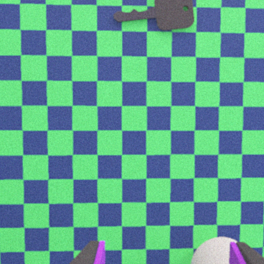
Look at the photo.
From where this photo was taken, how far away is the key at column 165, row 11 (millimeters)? about 242 mm
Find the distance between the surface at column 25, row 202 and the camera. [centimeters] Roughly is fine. about 26 cm
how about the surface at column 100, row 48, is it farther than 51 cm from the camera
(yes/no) no
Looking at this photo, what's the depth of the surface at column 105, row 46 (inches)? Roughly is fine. about 10 in
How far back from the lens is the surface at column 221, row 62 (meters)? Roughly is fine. about 0.25 m
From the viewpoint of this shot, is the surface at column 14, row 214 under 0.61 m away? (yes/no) yes
